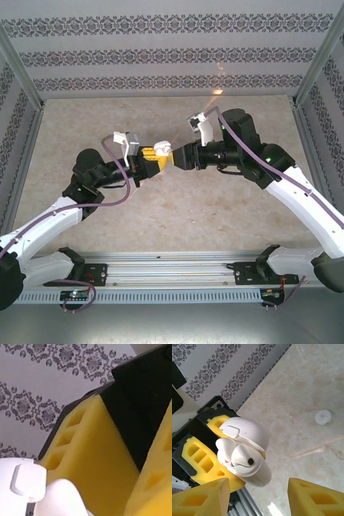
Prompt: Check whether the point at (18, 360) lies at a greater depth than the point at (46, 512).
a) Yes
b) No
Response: a) Yes

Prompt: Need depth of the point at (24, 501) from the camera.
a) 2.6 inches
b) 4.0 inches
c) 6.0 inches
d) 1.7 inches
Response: a) 2.6 inches

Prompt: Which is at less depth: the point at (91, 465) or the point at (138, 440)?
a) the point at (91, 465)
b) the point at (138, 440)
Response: a) the point at (91, 465)

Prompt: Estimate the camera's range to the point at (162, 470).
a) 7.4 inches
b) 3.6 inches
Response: b) 3.6 inches

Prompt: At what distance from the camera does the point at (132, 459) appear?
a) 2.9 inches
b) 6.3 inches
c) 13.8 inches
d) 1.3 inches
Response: b) 6.3 inches

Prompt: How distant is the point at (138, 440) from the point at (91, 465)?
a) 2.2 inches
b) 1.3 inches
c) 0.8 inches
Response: b) 1.3 inches

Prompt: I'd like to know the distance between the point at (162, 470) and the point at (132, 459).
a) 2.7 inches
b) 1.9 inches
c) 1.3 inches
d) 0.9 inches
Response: a) 2.7 inches

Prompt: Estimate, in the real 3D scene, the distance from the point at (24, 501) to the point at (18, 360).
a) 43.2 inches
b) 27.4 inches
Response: b) 27.4 inches

